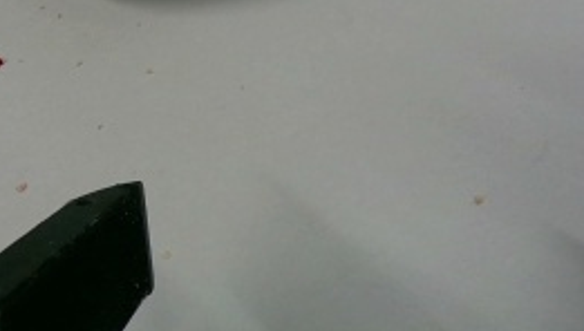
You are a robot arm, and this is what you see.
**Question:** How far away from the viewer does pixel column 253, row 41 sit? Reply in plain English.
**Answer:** Looks like 6.7 inches.

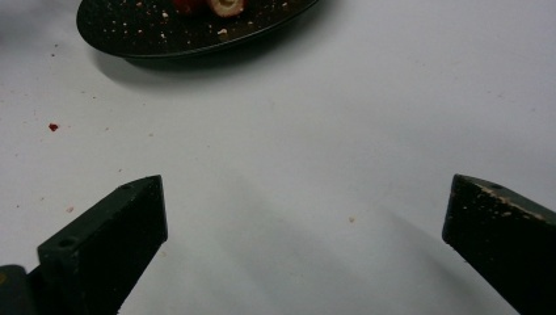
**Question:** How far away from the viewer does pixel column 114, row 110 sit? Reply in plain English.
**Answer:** Looks like 7.1 inches.

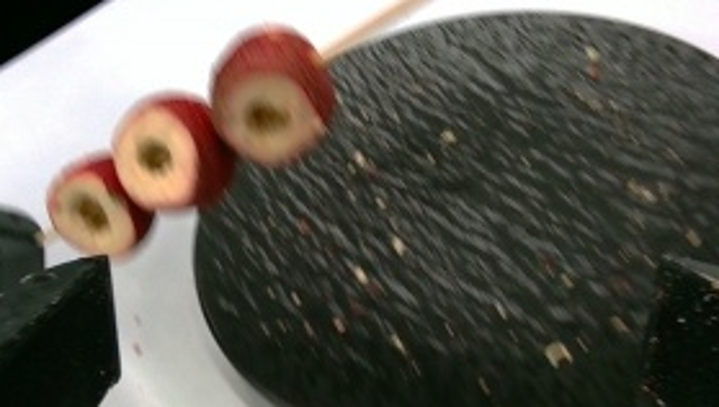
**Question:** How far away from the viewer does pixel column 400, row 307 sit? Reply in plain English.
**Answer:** Looks like 7.5 inches.

